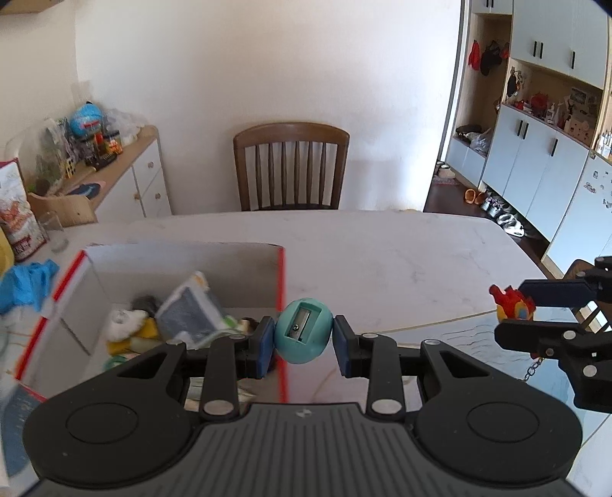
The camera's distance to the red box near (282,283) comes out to 27.9 centimetres.
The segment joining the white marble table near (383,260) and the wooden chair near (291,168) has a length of 78.6 centimetres.
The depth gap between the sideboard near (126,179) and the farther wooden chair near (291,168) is 41.8 centimetres.
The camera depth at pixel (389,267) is 46.5 centimetres.
